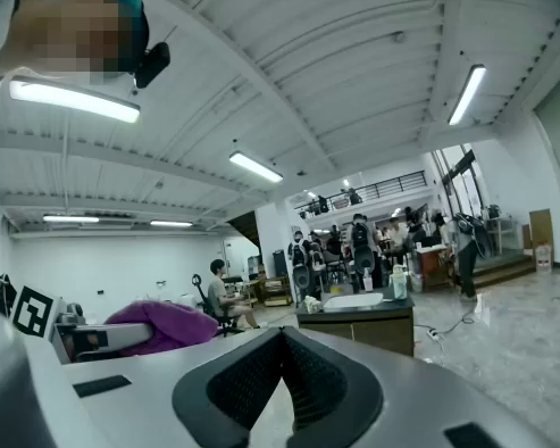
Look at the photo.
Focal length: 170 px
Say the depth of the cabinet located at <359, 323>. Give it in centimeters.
92.4
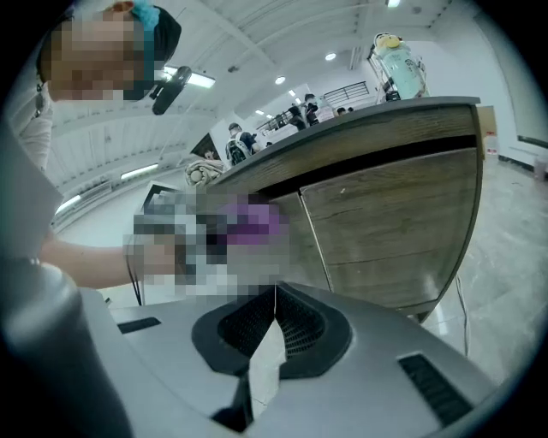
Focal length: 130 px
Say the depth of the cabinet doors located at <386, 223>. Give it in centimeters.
19.9
